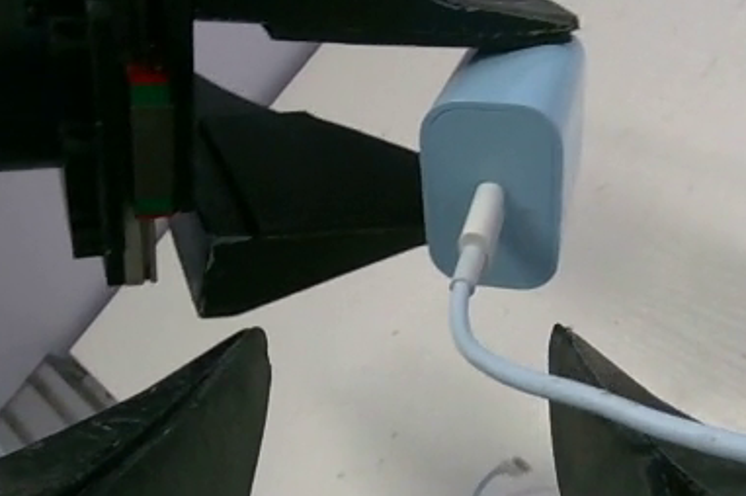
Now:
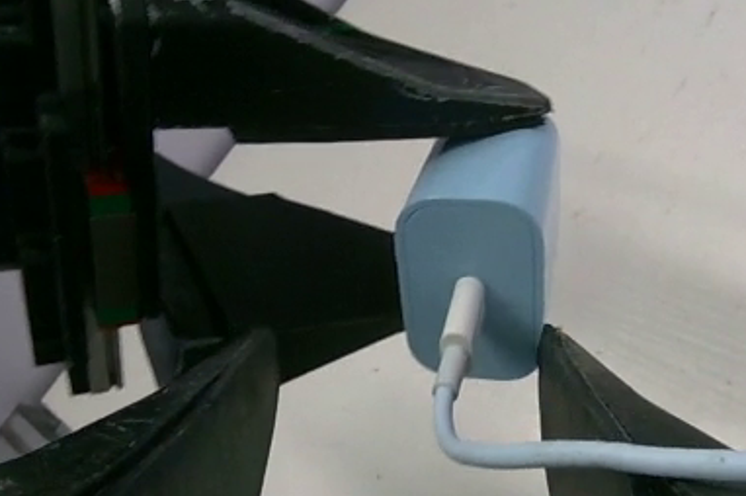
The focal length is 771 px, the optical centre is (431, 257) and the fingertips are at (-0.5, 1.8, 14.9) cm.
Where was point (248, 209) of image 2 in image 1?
[280, 125]
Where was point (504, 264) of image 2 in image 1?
[525, 172]
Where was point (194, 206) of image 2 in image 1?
[228, 120]
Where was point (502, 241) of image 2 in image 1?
[524, 147]
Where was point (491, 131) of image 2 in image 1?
[518, 45]
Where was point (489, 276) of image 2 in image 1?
[509, 183]
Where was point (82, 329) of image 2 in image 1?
[120, 218]
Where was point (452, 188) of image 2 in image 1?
[477, 94]
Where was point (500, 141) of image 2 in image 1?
[527, 55]
